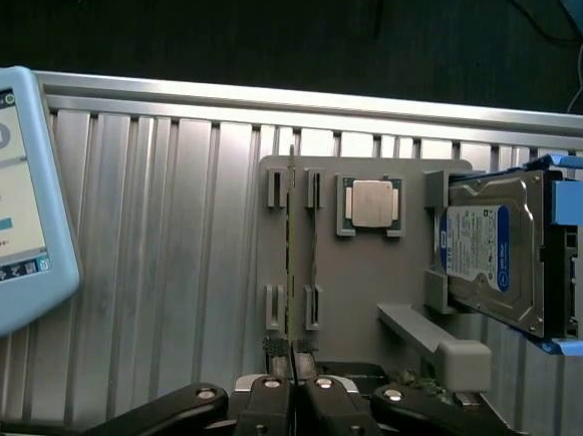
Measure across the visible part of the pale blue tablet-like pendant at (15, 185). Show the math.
Real span ≈ 22.7 cm
Endpoints: (15, 67), (15, 330)
Span in the image = 330 - 67 = 263 px
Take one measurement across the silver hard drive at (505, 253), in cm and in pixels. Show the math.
Real span ≈ 10.2 cm
Endpoints: (505, 173), (505, 323)
Span in the image = 323 - 173 = 150 px
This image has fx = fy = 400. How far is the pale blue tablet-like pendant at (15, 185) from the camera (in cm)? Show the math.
Distance = focal length × real span / span in the image = 400 × 22.7 / 263 = 34.5 cm
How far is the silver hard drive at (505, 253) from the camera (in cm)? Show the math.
Distance = focal length × real span / span in the image = 400 × 10.2 / 150 = 27.2 cm
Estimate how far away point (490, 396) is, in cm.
38.5
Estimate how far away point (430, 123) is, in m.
0.399
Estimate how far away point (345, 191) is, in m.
0.369
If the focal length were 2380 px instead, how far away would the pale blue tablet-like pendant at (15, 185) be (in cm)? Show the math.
Distance = focal length × real span / span in the image = 2380 × 22.7 / 263 = 205.4 cm
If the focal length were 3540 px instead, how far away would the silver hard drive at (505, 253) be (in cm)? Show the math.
Distance = focal length × real span / span in the image = 3540 × 10.2 / 150 = 240.7 cm
